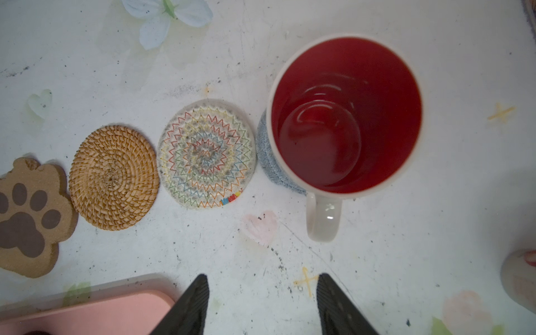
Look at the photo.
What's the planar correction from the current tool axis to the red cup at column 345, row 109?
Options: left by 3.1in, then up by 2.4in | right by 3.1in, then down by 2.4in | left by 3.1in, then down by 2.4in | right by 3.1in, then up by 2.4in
right by 3.1in, then up by 2.4in
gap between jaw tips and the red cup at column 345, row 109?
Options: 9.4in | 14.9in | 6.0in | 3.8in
6.0in
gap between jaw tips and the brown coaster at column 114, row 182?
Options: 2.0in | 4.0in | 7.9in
7.9in
